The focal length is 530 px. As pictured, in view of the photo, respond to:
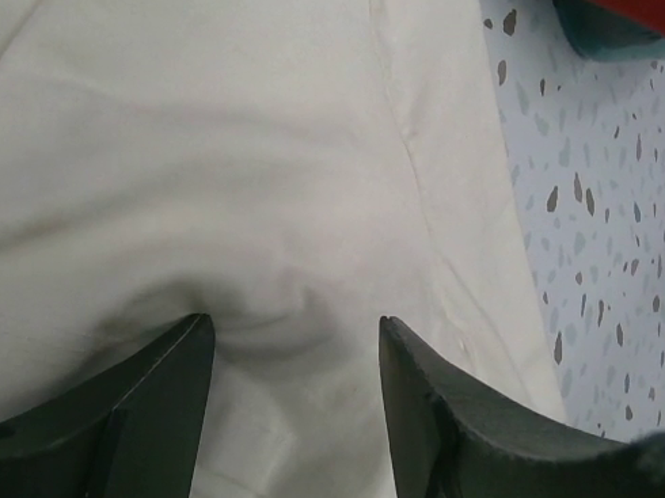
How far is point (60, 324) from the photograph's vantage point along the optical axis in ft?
0.40

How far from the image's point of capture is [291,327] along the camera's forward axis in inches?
6.62

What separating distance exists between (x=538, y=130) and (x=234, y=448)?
0.24 meters

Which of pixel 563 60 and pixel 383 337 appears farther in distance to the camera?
pixel 563 60

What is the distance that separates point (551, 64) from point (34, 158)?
0.30 m

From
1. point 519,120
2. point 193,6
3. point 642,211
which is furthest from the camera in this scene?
point 642,211

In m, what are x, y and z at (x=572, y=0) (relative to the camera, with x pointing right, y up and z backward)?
(0.144, 0.149, -0.314)

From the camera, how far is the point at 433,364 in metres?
0.10

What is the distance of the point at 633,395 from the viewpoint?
43.9cm

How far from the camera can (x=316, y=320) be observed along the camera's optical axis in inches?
6.86

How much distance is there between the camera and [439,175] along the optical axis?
0.752 ft

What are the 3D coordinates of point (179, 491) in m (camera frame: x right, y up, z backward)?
(-0.033, -0.052, -0.114)

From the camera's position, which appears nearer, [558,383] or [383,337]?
[383,337]

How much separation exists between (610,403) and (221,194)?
0.37 m

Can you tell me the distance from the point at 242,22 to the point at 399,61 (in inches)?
3.01

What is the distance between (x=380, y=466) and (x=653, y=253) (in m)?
0.39

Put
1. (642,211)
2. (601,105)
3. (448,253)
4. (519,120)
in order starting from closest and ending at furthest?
(448,253) < (519,120) < (601,105) < (642,211)

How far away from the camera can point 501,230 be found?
0.27 m

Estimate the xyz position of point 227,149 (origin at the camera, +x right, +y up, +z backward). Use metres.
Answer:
(-0.030, 0.029, -0.152)

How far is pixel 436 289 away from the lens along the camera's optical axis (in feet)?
0.75

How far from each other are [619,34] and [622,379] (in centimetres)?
25.9

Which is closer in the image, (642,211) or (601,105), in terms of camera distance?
(601,105)

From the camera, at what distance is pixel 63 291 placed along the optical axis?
0.403ft
